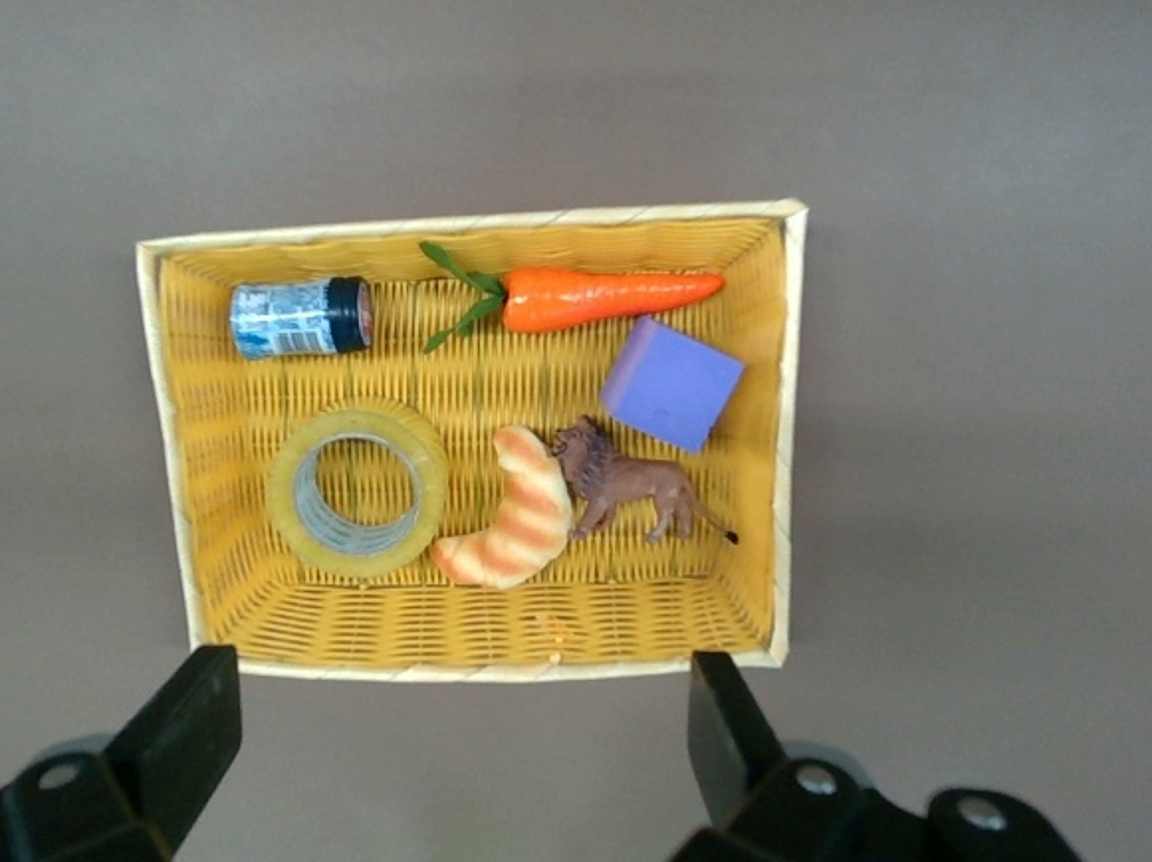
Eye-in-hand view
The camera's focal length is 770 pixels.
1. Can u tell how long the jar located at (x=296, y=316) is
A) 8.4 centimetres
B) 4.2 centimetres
A) 8.4 centimetres
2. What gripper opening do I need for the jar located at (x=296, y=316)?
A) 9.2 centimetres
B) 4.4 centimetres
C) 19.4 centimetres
B) 4.4 centimetres
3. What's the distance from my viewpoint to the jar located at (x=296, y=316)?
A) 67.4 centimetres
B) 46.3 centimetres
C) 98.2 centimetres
B) 46.3 centimetres
